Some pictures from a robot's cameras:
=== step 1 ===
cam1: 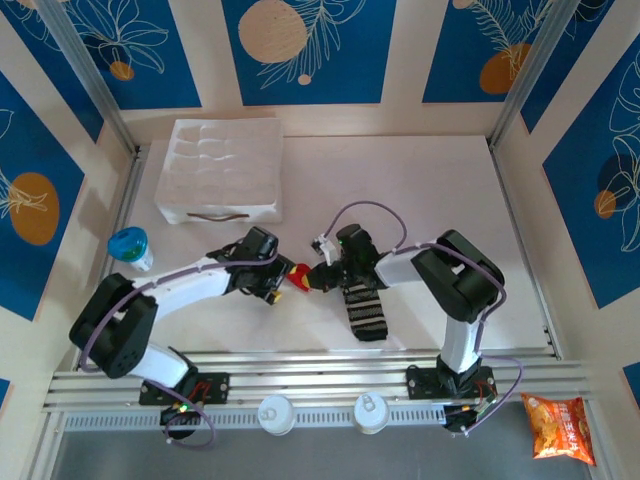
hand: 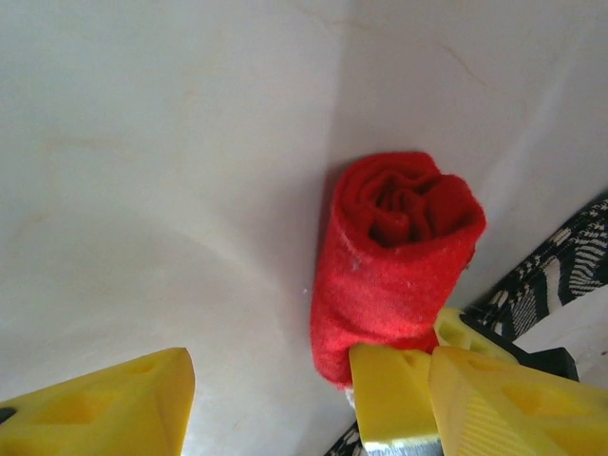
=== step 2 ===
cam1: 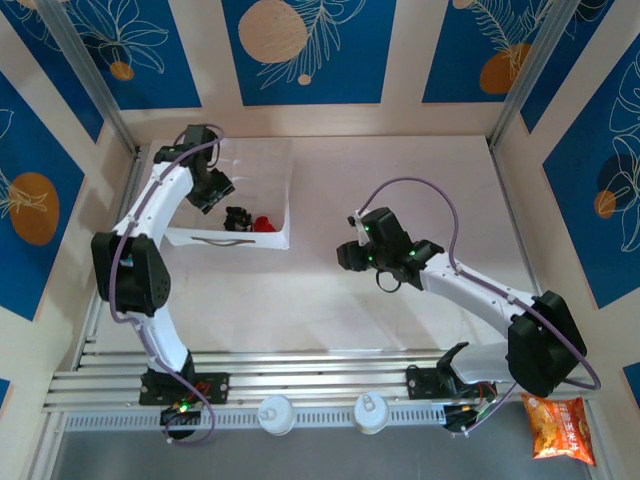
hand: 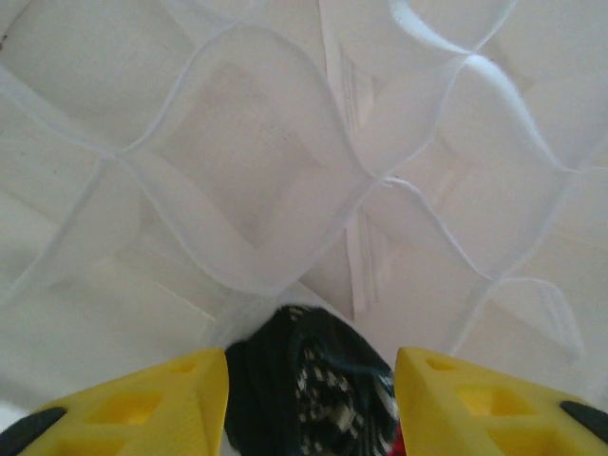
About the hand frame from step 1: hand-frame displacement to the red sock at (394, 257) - Right by 0.02 metres, then up by 0.02 metres, then forward by 0.02 metres
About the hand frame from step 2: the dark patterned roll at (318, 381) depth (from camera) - 0.15 metres
